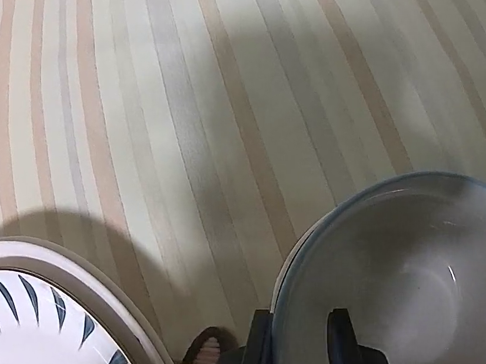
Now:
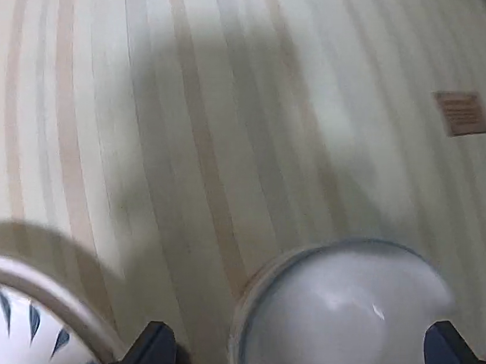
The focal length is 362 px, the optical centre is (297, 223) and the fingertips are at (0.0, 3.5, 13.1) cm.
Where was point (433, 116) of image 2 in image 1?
out of view
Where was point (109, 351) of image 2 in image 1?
[135, 338]
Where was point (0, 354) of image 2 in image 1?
[32, 346]
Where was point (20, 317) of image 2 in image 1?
[47, 306]
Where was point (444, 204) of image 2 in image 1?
out of view
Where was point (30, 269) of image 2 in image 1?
[60, 255]
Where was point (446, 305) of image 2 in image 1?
out of view
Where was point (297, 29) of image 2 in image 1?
out of view
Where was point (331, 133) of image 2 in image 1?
[385, 77]
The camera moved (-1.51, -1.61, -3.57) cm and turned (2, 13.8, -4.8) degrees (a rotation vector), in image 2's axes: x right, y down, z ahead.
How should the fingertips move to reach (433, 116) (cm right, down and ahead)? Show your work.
In image 1: out of view, so can't triangulate
Depth ≈ 31.2 cm
Right of the camera ≈ 12.8 cm
Down from the camera ≈ -10.1 cm
Offset = (right, down, depth) - fingertips = (12.8, -10.1, 31.2) - (0.0, 3.5, 13.1) = (12.8, -13.6, 18.1) cm
Would the fingertips close on that exact spot? no
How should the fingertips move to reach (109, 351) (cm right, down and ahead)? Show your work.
In image 1: (135, 338)
Lens distortion: too large to triangulate
Depth ≈ 16.1 cm
Right of the camera ≈ -9.8 cm
Down from the camera ≈ 6.6 cm
Offset = (right, down, depth) - fingertips = (-9.8, 6.6, 16.1) - (0.0, 3.5, 13.1) = (-9.8, 3.1, 3.0) cm
Would the fingertips close on that exact spot? no
